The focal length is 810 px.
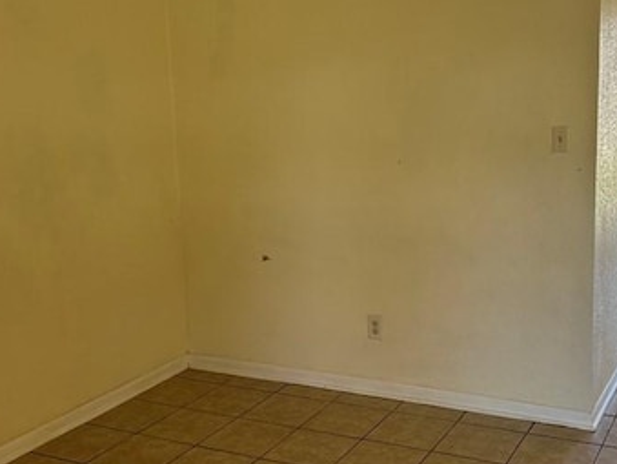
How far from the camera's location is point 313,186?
12.5 ft

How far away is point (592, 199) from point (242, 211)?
5.58 ft

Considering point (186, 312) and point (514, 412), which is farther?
point (186, 312)

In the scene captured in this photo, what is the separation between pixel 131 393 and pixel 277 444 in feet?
3.07

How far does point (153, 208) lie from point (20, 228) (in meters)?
0.80

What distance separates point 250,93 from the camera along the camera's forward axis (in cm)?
388

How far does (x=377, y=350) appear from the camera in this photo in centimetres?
382

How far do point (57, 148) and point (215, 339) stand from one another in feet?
4.40

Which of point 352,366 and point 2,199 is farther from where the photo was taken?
point 352,366

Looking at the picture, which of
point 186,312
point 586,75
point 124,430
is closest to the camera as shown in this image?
point 586,75

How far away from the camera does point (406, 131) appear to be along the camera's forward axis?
3527 mm

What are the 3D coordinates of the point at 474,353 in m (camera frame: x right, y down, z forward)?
(0.74, 0.54, 3.58)

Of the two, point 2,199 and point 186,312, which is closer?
point 2,199

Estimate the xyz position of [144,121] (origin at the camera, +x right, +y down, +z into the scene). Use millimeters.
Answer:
(-779, -534, 3938)

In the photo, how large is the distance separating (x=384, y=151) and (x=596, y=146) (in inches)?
36.6

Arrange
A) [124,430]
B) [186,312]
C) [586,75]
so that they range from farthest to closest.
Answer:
[186,312], [124,430], [586,75]

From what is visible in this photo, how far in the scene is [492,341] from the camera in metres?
3.52

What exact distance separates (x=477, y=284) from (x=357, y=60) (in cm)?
113

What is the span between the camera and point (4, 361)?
3353mm

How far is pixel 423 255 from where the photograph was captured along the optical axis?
142 inches

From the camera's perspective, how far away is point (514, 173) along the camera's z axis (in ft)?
10.9

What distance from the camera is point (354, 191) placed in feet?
12.2

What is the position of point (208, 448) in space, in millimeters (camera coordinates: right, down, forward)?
(-409, 897, 3440)
